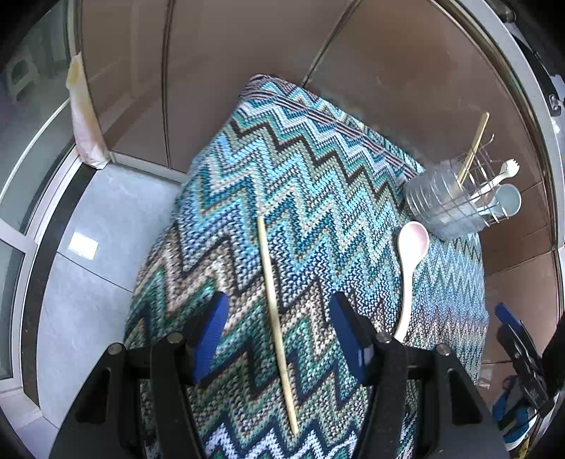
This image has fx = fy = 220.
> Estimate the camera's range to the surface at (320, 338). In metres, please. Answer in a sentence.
In camera coordinates, the surface at (320, 338) has a depth of 0.171 metres.
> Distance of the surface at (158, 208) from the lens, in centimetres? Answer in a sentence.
The z-distance from the camera to the surface at (158, 208) is 61.9 centimetres.
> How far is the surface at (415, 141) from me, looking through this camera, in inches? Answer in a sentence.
The surface at (415, 141) sits 12.6 inches from the camera.
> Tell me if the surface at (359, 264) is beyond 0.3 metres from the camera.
No.
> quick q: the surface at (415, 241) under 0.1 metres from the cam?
No.
